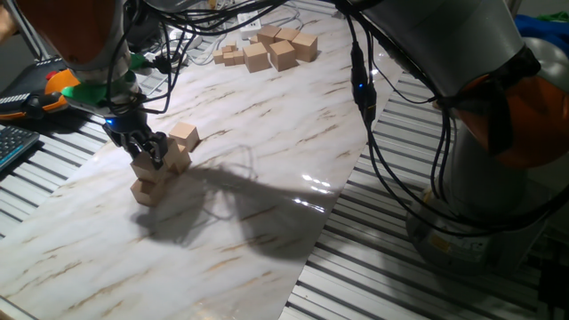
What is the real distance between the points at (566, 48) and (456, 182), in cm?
24.6
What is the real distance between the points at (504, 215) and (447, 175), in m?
0.105
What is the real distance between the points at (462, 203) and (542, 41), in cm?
26.6
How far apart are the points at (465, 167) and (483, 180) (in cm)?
3.3
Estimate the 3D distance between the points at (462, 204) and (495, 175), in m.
0.068
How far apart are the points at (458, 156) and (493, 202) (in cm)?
9.1
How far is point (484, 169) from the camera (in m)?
0.657
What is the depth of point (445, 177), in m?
0.694
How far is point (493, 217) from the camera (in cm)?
65.8
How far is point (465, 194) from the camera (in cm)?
66.6
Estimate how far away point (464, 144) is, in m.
0.674
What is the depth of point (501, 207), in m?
0.648
